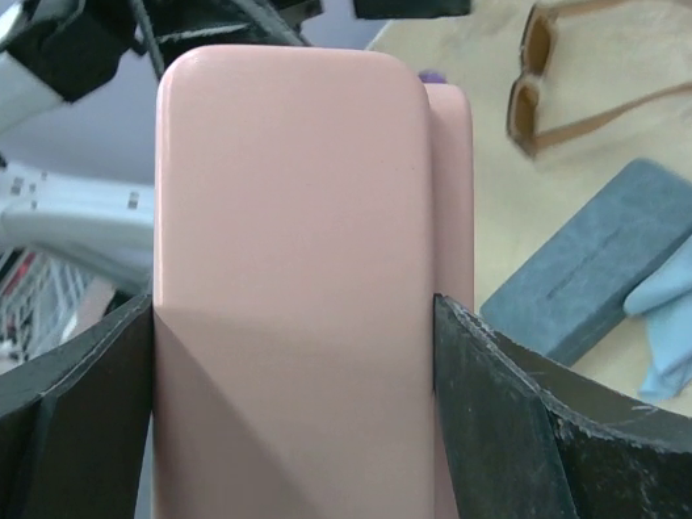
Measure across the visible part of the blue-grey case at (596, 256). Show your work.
Physical size ~ 6.6 cm
Edges: (564, 223), (629, 290)
Size in pixels = sqrt((629 - 564)**2 + (290 - 223)**2) = 93 px
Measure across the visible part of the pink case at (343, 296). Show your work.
Physical size ~ 8.1 cm
Edges: (154, 295), (471, 297)
Size in pixels = sqrt((471 - 154)**2 + (297 - 295)**2) = 317 px
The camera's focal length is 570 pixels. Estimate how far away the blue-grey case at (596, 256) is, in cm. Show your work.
Distance = focal length * physical size / size in pixels = 570 * 6.6 / 93 = 40.5 cm
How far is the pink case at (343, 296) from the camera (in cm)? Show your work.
Distance = focal length * physical size / size in pixels = 570 * 8.1 / 317 = 14.6 cm
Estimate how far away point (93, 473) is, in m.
0.098
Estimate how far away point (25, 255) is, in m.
1.476
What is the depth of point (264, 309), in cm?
13.6
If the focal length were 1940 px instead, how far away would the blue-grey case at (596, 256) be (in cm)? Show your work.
Distance = focal length * physical size / size in pixels = 1940 * 6.6 / 93 = 137.7 cm
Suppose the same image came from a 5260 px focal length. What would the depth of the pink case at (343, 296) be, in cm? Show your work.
Distance = focal length * physical size / size in pixels = 5260 * 8.1 / 317 = 134.4 cm
